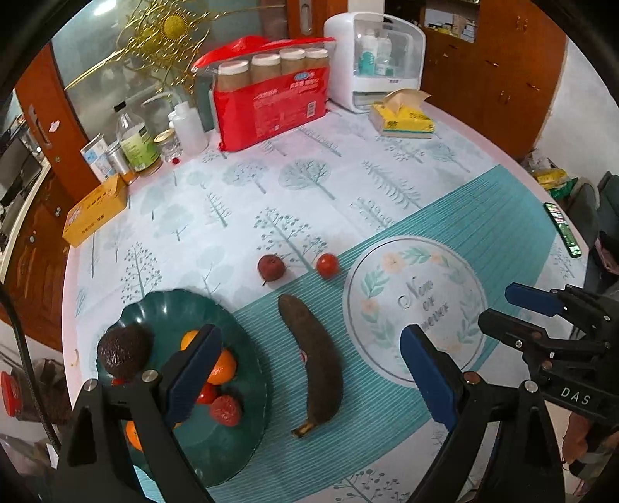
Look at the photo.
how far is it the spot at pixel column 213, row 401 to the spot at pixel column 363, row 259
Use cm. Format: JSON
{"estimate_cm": 23.7}
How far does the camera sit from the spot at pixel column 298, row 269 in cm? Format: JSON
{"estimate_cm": 29.1}
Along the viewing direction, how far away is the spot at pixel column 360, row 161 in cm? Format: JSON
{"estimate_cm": 40.5}
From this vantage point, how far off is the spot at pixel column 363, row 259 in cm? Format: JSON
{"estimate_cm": 29.6}
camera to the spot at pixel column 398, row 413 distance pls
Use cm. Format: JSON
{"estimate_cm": 19.7}
